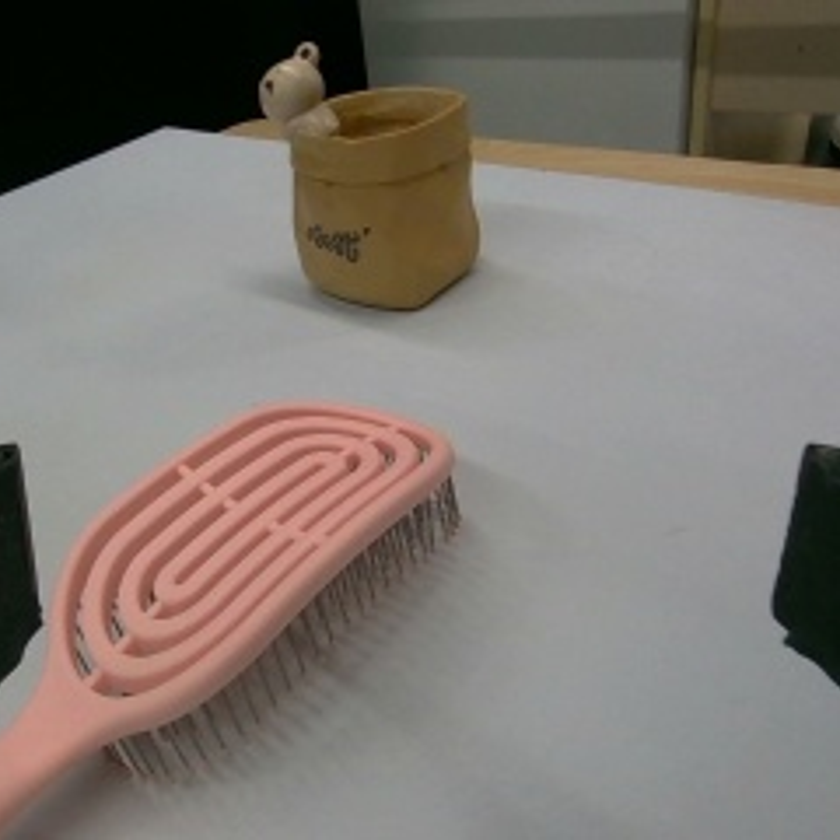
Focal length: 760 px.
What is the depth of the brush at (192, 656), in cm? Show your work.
True size ≈ 6.4 cm
Edge pixels: (81, 540), (253, 719)
Apparent size = sqrt((253 - 81)^2 + (719 - 540)^2) = 248 px
Distance = focal length * true size / apparent size = 760 * 6.4 / 248 = 19.6 cm
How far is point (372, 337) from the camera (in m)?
0.319
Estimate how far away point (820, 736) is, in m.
0.153
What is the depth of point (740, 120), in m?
1.489
